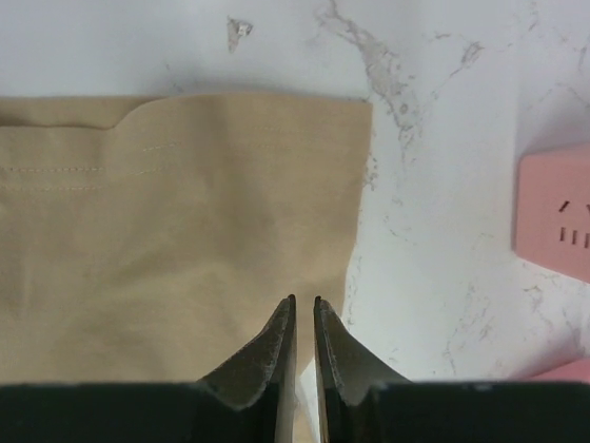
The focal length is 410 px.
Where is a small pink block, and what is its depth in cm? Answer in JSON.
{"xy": [582, 223], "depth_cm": 19.4}
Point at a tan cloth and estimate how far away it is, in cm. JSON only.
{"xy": [146, 228], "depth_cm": 16.8}
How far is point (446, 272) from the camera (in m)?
0.228
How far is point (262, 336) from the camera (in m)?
0.107
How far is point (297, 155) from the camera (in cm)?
18.0
